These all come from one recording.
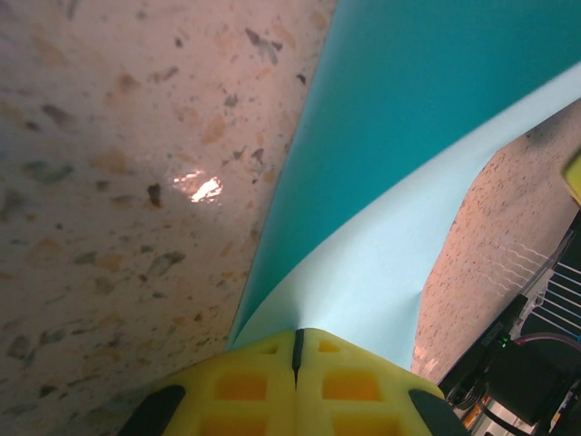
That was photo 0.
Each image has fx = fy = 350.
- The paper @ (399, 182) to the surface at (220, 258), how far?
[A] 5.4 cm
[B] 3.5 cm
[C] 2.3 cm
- A
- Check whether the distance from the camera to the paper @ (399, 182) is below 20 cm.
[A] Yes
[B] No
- A
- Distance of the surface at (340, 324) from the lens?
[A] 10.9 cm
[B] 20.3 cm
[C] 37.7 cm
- A
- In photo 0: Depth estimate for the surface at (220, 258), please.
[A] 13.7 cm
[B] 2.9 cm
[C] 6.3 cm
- C
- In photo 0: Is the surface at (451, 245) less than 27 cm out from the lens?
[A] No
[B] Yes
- B
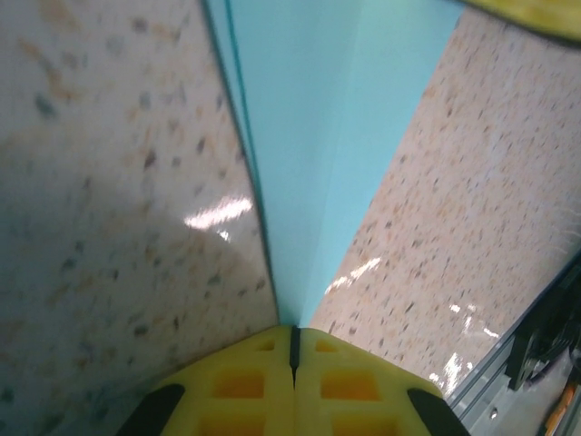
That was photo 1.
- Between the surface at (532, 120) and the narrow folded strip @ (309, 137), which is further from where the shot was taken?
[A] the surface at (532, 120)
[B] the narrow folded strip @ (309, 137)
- A
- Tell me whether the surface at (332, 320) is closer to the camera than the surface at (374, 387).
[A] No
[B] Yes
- A
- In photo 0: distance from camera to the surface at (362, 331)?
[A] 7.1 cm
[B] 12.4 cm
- B
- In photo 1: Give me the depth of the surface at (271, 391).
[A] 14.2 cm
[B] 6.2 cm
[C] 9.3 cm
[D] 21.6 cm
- B
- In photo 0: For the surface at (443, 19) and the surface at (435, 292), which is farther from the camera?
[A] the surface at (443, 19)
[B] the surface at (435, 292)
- B
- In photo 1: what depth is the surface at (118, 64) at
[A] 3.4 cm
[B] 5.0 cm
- B
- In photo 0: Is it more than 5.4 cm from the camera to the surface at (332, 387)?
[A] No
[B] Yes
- B
